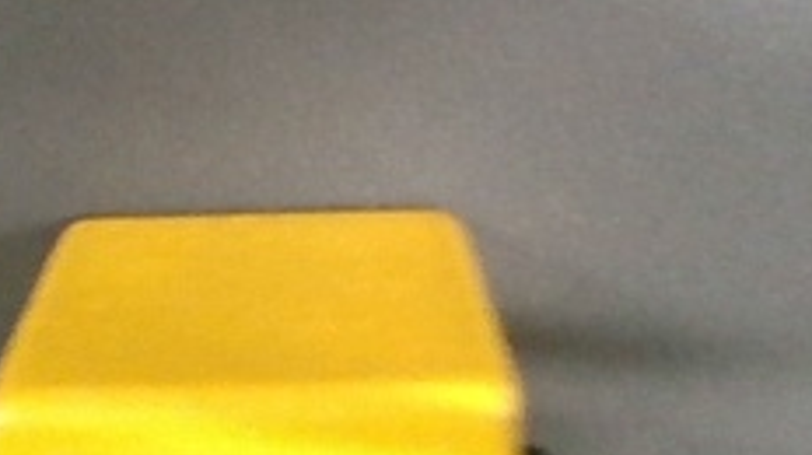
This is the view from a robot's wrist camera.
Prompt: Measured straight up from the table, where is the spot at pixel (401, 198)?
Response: Approx. 0.0 cm.

